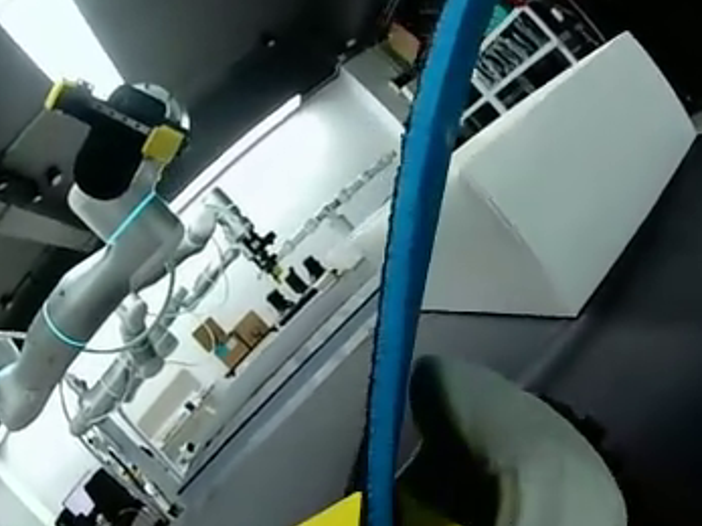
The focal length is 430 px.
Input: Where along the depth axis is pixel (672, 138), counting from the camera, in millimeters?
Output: 334
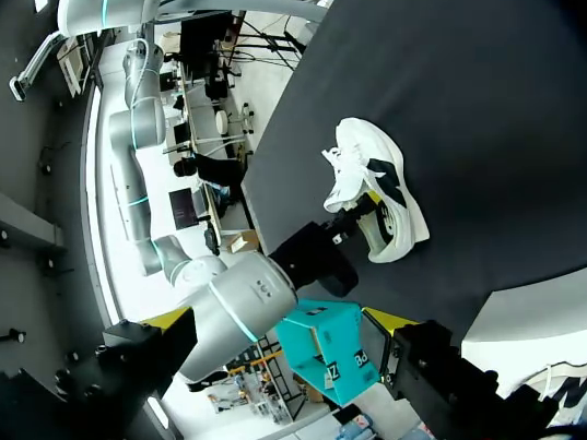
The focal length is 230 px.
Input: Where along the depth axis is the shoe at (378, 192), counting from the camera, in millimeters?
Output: 358
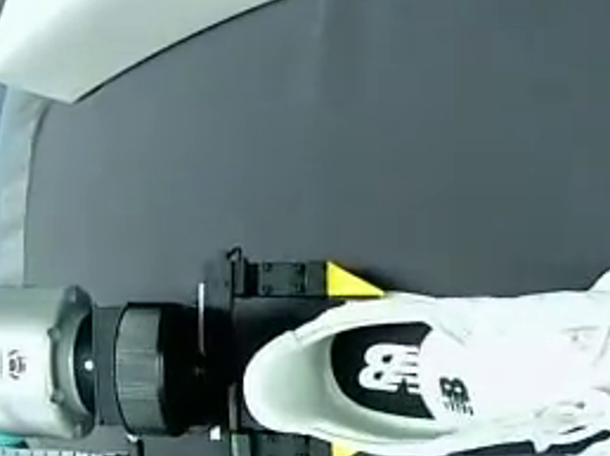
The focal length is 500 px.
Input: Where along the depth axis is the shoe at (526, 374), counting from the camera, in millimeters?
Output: 191
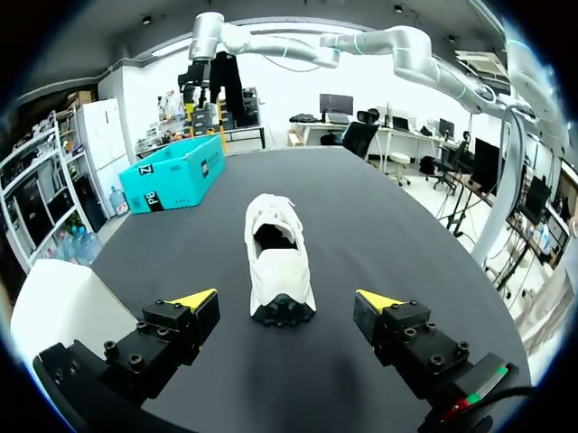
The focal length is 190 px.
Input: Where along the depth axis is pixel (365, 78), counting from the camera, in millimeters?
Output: 2530
